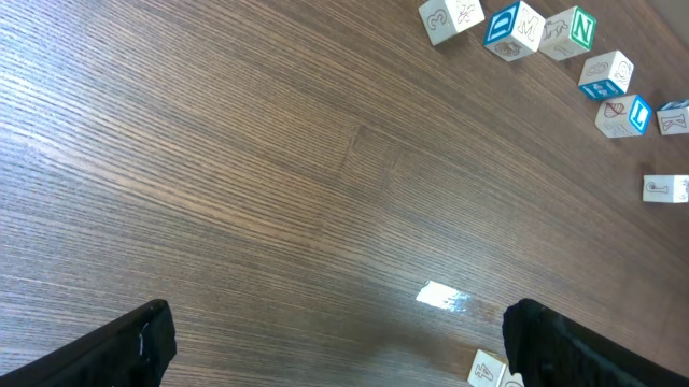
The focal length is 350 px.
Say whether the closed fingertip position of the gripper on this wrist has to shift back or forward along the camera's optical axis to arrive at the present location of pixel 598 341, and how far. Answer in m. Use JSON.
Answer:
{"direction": "back", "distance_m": 0.028}

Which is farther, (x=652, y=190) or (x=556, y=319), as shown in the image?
(x=652, y=190)

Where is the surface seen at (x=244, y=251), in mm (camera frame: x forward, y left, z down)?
(221, 64, 36)

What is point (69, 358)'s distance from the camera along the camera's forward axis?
63 mm

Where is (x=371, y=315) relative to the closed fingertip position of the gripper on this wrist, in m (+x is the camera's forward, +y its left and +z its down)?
(0.166, -0.020, 0.057)

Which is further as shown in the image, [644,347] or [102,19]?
[644,347]

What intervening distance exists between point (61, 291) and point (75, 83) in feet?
0.36

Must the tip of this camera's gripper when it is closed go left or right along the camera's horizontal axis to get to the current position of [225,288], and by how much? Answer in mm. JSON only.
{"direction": "left", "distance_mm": 75}

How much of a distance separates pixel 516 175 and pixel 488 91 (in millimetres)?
80

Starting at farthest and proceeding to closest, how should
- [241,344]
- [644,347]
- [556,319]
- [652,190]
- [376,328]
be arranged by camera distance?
[644,347] → [652,190] → [376,328] → [241,344] → [556,319]

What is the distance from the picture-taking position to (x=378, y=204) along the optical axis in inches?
10.19

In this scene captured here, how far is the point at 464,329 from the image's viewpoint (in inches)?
11.76

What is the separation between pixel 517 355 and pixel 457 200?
0.20 m

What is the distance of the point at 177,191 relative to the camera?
204 millimetres

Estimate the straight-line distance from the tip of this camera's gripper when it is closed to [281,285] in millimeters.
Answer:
145

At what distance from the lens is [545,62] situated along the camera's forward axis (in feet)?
1.06

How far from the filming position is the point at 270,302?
230 millimetres

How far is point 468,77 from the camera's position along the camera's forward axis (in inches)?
11.34

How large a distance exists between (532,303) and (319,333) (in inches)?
7.24

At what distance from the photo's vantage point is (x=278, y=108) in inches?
8.89

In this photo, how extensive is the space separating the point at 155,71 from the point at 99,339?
17.1cm

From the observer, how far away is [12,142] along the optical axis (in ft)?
0.57

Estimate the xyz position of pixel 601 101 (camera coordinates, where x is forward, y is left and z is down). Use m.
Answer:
(0.357, -0.263, -0.096)

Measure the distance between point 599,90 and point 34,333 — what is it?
18.55 inches

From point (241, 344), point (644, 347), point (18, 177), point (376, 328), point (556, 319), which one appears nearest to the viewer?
point (556, 319)

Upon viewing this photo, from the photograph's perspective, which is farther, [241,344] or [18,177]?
[241,344]

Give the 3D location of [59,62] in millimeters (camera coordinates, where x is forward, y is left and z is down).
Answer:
(179, 149, -68)
